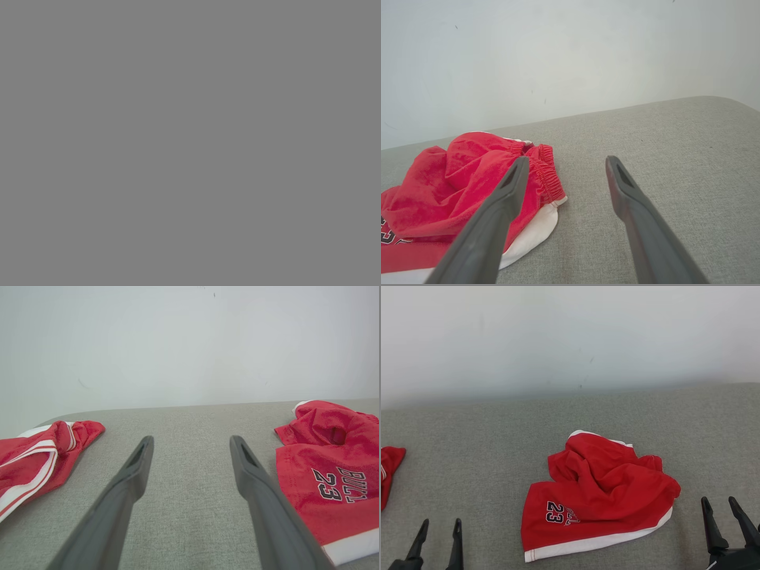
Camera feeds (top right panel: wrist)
how far away is the garment at pixel (452, 204) from the camera in this shot
Give it in mm. Reply in plain English.
Answer: About 193 millimeters.
I want to know how far the spot at pixel (665, 66) is from the camera. Give it in mm. Reply in plain English.
Answer: About 511 millimeters from the camera.
Between the spot at pixel (670, 201) and the spot at pixel (433, 122), what's the distance? Give it in mm. Reply in plain English.
Answer: Straight line: 702 millimeters.
Figure out whether the spot at pixel (398, 44) or the spot at pixel (432, 212) is nearer the camera. Reply in plain English.
Answer: Pretty sure it's the spot at pixel (432, 212).
Under 800 millimeters from the camera, the spot at pixel (695, 115)?
Answer: Yes.
